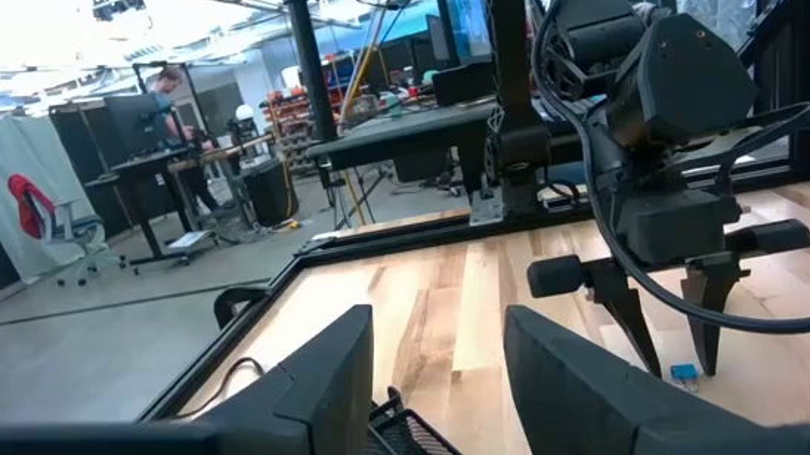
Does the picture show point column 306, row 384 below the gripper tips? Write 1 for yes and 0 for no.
1
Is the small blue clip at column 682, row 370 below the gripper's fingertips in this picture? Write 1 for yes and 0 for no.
1
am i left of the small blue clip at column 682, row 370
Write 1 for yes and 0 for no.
1
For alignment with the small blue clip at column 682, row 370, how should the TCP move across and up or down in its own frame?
19.7 cm right, then 15.1 cm down
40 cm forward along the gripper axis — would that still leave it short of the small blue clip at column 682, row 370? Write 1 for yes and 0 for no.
0
